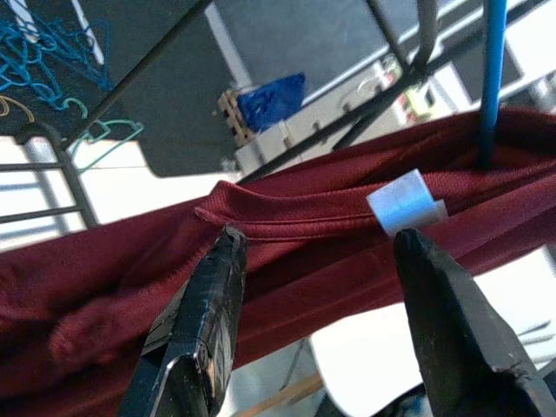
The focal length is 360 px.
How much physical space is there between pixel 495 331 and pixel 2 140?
99.8cm

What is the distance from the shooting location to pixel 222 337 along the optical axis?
74 mm

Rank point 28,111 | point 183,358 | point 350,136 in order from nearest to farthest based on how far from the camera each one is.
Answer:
point 183,358
point 350,136
point 28,111

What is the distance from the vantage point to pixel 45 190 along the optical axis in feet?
2.712

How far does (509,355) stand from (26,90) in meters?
1.086

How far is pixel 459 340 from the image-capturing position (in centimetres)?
6.7

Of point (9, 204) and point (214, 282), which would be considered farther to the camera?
point (9, 204)

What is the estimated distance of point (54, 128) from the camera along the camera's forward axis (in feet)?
2.886

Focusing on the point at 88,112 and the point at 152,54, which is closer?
the point at 152,54

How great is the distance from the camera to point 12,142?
2.636ft

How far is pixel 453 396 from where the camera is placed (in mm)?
69

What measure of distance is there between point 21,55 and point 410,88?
93.9 cm

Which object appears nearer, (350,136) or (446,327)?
(446,327)

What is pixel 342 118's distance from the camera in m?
0.578

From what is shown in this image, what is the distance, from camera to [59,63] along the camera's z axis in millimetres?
946

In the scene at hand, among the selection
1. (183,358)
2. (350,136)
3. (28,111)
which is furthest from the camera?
(28,111)

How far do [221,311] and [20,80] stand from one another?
41.68 inches

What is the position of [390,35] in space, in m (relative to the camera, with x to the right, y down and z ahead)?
(0.155, -0.244, 0.495)

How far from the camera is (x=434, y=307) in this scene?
7.6 cm

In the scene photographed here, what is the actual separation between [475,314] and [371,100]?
53.3 centimetres

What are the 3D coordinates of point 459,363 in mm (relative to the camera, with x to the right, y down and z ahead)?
(34, 30, 67)

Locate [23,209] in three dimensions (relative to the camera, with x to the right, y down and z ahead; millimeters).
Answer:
(-572, 4, 778)
